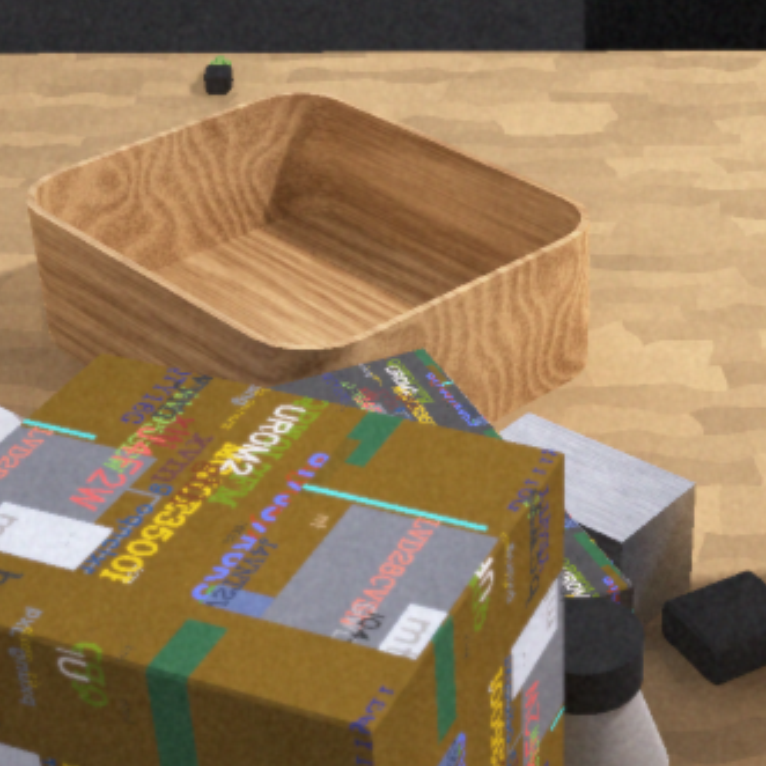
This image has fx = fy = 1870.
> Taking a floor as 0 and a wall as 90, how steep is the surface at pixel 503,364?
90°.
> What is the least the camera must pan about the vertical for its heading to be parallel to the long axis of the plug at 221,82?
2°.
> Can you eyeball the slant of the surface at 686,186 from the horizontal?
0°.
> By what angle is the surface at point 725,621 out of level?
0°.
